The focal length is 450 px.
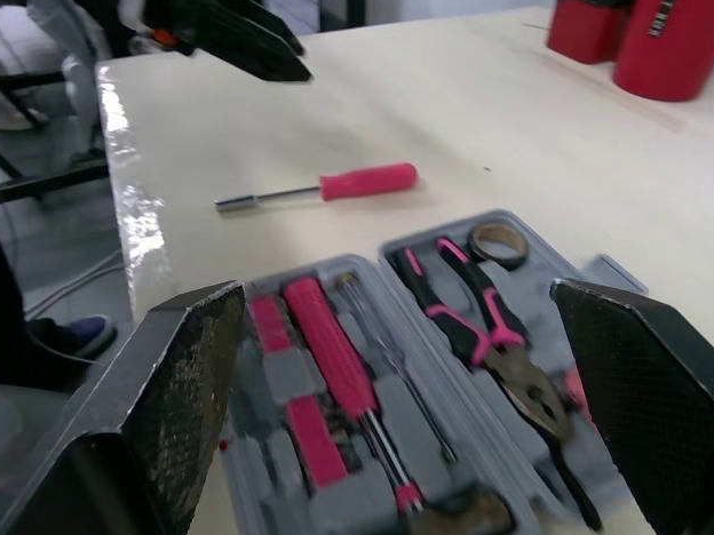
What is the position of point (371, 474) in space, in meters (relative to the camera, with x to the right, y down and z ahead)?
(0.007, 0.097, 0.207)

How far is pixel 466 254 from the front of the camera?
31.7 centimetres

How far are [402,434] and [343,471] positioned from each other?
0.113 feet

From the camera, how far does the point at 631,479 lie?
7.4cm

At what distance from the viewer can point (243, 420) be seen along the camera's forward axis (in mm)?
229

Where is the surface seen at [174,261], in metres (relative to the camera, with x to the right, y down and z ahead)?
(-0.134, -0.005, 0.328)

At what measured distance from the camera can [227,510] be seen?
0.677 feet

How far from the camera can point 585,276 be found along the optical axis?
0.295 metres

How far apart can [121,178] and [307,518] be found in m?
0.348

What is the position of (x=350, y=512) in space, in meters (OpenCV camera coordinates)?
(-0.003, 0.109, 0.197)

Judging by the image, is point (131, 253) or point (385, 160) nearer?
point (131, 253)

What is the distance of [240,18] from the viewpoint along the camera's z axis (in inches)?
11.17

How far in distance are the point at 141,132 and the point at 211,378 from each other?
465 mm

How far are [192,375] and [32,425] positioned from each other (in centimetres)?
35.4

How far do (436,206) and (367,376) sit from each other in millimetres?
180

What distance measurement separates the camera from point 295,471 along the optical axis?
208 millimetres

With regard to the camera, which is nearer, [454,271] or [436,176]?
[454,271]

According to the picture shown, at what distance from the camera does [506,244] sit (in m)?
0.328

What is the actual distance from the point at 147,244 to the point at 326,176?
0.499 feet

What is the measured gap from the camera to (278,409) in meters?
0.232

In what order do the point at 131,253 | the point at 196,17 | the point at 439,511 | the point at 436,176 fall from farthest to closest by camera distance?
the point at 436,176 > the point at 131,253 > the point at 196,17 > the point at 439,511

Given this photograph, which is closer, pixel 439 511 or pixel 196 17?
pixel 439 511

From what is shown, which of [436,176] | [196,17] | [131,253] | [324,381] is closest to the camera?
[324,381]
